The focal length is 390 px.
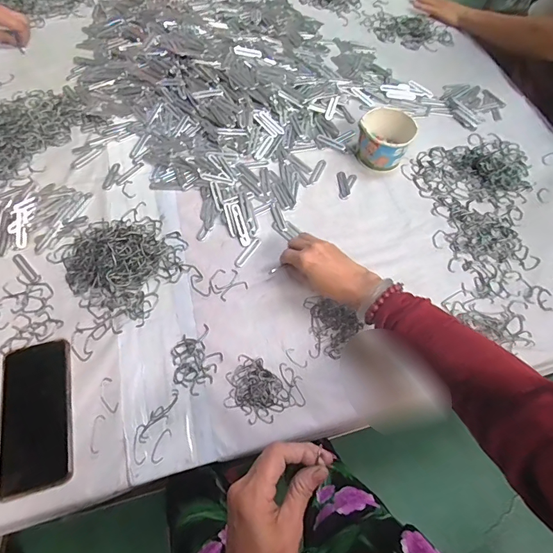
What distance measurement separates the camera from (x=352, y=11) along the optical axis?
92.9cm

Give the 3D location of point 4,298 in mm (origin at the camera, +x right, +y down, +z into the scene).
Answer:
(-382, 30, 538)

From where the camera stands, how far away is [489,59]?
33.64 inches

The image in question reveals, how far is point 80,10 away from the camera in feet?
2.88

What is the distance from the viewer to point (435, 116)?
775 mm

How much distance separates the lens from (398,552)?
0.49m

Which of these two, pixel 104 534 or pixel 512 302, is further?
pixel 104 534

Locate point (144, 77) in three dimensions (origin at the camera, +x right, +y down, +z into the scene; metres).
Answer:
(-0.262, -0.394, 0.744)

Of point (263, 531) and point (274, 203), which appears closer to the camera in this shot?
point (263, 531)

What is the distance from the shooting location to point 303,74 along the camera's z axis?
0.77 m

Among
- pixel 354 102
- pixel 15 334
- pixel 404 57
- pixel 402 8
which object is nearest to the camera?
pixel 15 334

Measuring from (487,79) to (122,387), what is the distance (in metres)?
0.92

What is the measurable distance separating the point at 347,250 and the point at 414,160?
0.810 feet

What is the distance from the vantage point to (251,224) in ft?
2.03

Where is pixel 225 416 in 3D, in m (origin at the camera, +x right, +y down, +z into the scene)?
(-0.064, 0.171, 0.488)

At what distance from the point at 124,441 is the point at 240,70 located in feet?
2.14

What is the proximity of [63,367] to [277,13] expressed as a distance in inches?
34.16

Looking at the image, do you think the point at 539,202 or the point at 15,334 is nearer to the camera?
the point at 15,334

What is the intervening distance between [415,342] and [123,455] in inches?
13.99

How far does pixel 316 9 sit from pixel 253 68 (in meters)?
0.36

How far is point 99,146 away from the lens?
0.68 metres

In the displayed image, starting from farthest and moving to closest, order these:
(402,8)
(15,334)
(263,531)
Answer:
1. (402,8)
2. (15,334)
3. (263,531)

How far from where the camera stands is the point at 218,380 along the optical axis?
508 mm
